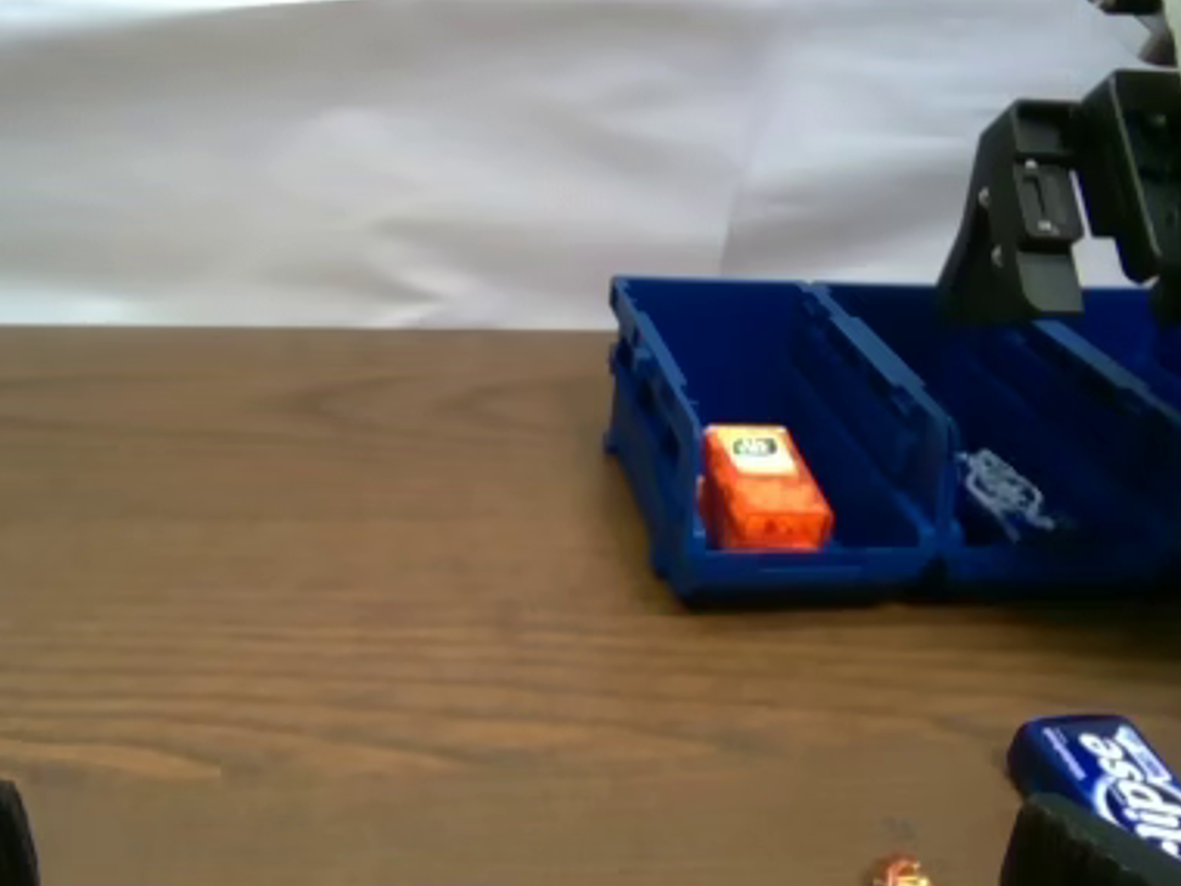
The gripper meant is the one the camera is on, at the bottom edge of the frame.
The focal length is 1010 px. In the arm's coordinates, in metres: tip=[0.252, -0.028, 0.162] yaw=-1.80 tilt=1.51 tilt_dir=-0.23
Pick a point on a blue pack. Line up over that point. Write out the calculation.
Blue pack: pixel (1083, 756)
Spot straight below the gripper: below the image
Offset right in the image ≈ 0.181 m
Offset up in the image ≈ 0.173 m
Image right, in the arm's axes = (cos(yaw), sin(yaw)) = (cos(-1.80), sin(-1.80)) = (-0.227, -0.974)
Image up, in the arm's axes = (-sin(yaw), cos(yaw)) = (0.974, -0.227)
Move = offset right * image right + offset up * image up = 0.181 * (-0.227, -0.974) + 0.173 * (0.974, -0.227) = (0.127, -0.216) m
Goal = tip + move = (0.252, -0.028) + (0.127, -0.216) = (0.379, -0.244) m
Distance to move = sqrt(0.127^2 + (-0.216)^2) = 0.251 m
Lined up to begin with (within 0.02 m)? 0.251 >= 0.02, so no
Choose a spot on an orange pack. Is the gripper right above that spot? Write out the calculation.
Orange pack: pixel (762, 508)
Spot straight below the gripper: below the image
Offset right in the image ≈ 0.093 m
Offset up in the image ≈ 0.272 m
Image right, in the arm's axes = (cos(yaw), sin(yaw)) = (cos(-1.80), sin(-1.80)) = (-0.227, -0.974)
Image up, in the arm's axes = (-sin(yaw), cos(yaw)) = (0.974, -0.227)
Move = offset right * image right + offset up * image up = 0.093 * (-0.227, -0.974) + 0.272 * (0.974, -0.227) = (0.244, -0.152) m
Goal = tip + move = (0.252, -0.028) + (0.244, -0.152) = (0.496, -0.180) m
Distance to move = sqrt(0.244^2 + (-0.152)^2) = 0.287 m
Lined up (within 0.02 m)? 0.287 >= 0.02, so no
